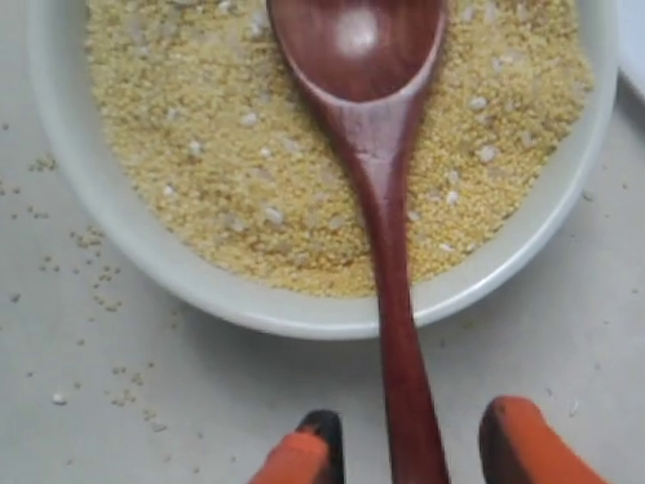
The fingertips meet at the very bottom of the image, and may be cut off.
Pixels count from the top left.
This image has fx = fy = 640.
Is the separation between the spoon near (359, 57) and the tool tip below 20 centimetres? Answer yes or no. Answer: Yes
